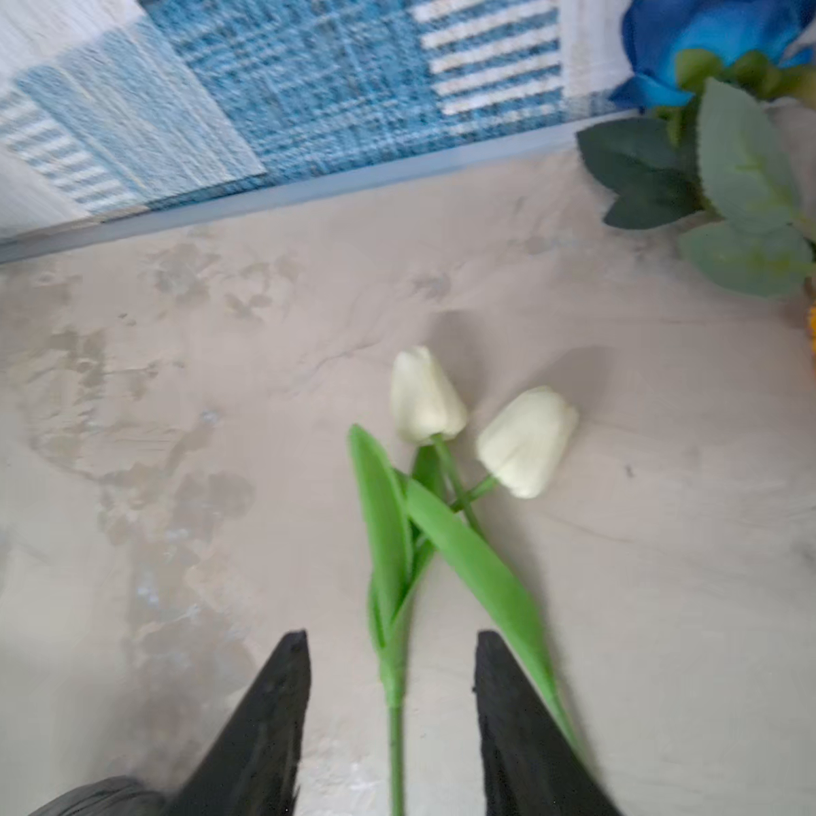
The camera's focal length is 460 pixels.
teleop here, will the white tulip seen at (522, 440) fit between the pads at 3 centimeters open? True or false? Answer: False.
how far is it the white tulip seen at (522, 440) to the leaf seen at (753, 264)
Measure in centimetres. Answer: 10.6 centimeters.
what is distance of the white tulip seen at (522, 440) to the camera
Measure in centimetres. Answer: 19.1 centimeters.
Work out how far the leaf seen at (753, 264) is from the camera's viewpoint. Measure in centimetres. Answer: 17.4 centimeters.
